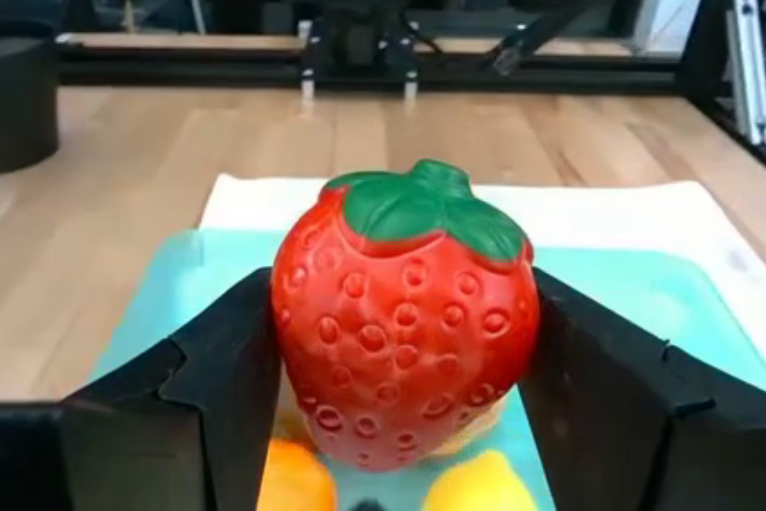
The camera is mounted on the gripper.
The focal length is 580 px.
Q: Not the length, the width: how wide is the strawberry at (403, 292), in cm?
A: 3.7 centimeters
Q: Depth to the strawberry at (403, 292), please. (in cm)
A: 7.5 centimeters
